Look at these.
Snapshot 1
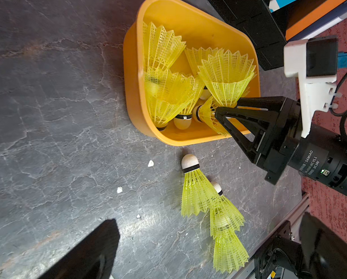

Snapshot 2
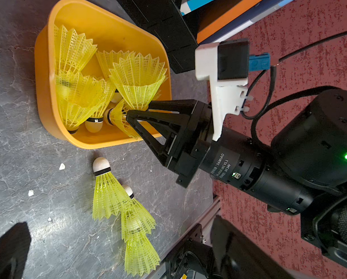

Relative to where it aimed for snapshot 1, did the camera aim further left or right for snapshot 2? right
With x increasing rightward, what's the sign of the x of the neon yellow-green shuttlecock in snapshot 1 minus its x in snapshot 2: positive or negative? positive
